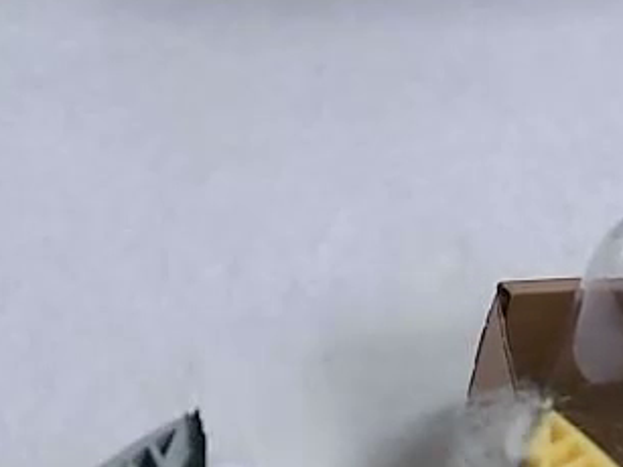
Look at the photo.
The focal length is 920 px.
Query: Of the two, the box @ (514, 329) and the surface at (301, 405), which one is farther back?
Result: surface at (301, 405)
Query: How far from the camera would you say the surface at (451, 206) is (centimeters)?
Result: 29.6
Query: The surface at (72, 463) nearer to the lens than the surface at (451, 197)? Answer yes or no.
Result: Yes
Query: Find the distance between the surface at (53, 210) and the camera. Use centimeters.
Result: 28.3
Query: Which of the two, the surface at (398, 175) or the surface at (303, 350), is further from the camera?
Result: surface at (398, 175)
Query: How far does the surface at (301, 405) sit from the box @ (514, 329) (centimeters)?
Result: 6.4
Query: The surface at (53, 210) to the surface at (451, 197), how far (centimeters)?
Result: 12.5
